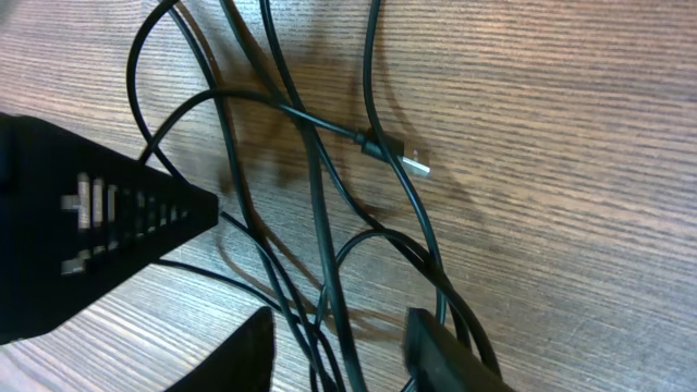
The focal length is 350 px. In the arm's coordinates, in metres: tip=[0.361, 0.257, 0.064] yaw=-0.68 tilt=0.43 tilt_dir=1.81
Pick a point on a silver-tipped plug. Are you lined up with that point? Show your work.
Silver-tipped plug: pixel (414, 163)
Spot straight below the gripper: (399, 247)
Offset right in the image: about 0.005 m
Offset up in the image: about 0.038 m
Image right, in the arm's axes = (cos(yaw), sin(yaw)) = (cos(-0.68), sin(-0.68)) = (0.778, -0.629)
Image up, in the arm's axes = (-sin(yaw), cos(yaw)) = (0.629, 0.778)
Move = offset right * image right + offset up * image up = 0.005 * (0.778, -0.629) + 0.038 * (0.629, 0.778) = (0.028, 0.026) m
Goal = tip + move = (0.361, 0.257) + (0.028, 0.026) = (0.389, 0.283) m
Length of the move = sqrt(0.028^2 + 0.026^2) = 0.038 m
Lined up (within 0.02 m)? 0.038 >= 0.02, so no
